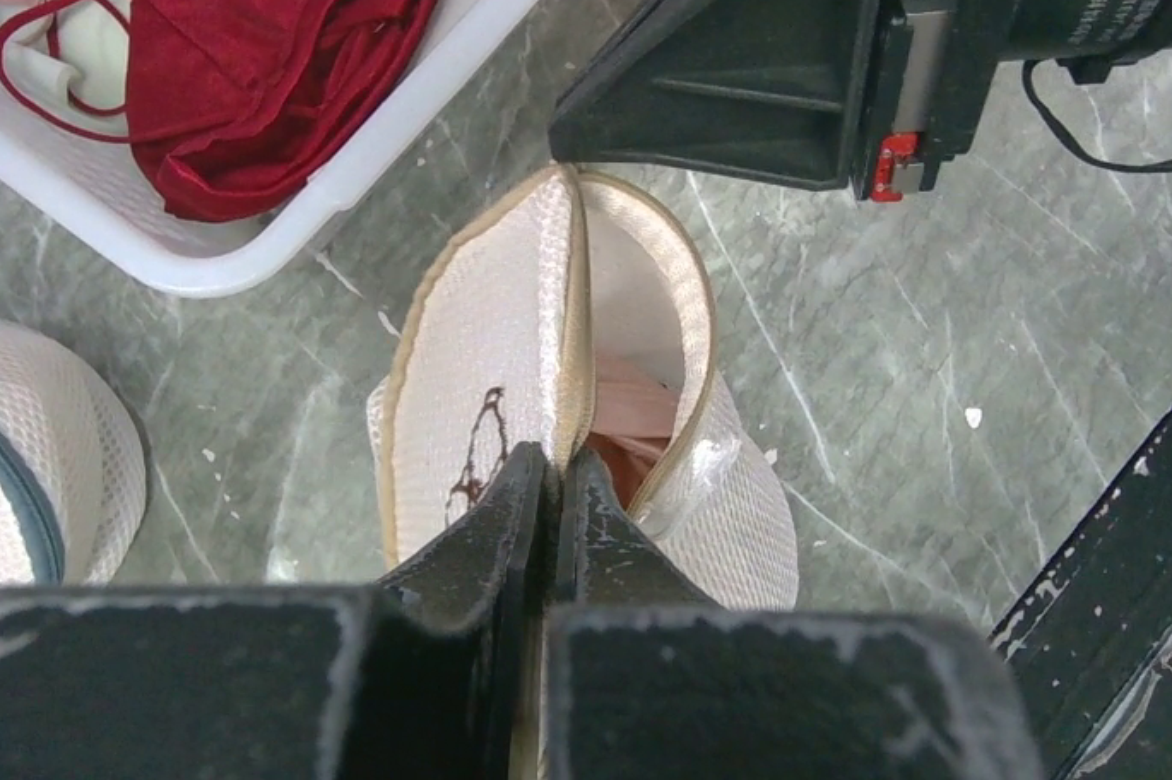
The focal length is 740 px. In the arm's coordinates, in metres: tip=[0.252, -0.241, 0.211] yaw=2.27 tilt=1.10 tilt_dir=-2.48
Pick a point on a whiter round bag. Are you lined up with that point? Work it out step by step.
Whiter round bag: pixel (7, 478)
Where the gripper would land if it went straight down: (551, 504)
Gap right in the image ≈ -0.172 m
Gap up in the image ≈ 0.001 m
Image right, in the arm's axes = (cos(yaw), sin(yaw)) = (cos(2.27), sin(2.27)) = (-0.644, 0.765)
Image up, in the arm's axes = (-sin(yaw), cos(yaw)) = (-0.765, -0.644)
Move = gap right × image right + gap up × image up = -0.172 × (-0.644, 0.765) + 0.001 × (-0.765, -0.644) = (0.110, -0.132) m
Goal = tip + move = (0.252, -0.241) + (0.110, -0.132) = (0.362, -0.373) m
Length of the move = √(0.110² + (-0.132)²) = 0.172 m
Lined up (within 0.02 m)? 0.172 ≥ 0.02, so no
